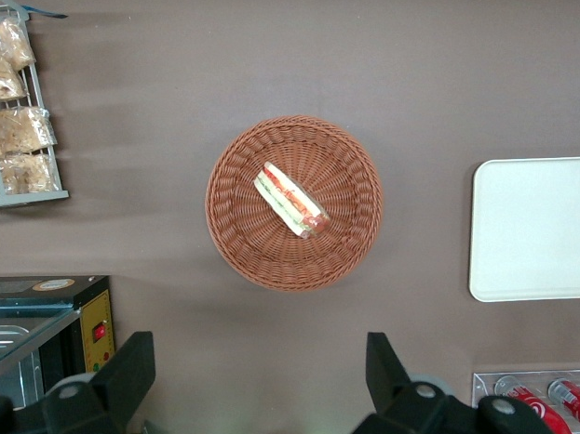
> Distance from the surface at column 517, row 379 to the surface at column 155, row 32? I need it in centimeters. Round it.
About 89 cm apart.
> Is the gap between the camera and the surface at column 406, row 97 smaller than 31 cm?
no
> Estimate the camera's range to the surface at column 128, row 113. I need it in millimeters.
About 595 mm from the camera.
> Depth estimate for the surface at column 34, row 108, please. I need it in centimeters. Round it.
The surface at column 34, row 108 sits about 55 cm away.
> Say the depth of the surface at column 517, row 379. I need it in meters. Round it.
Close to 0.67 m.
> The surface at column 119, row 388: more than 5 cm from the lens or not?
yes
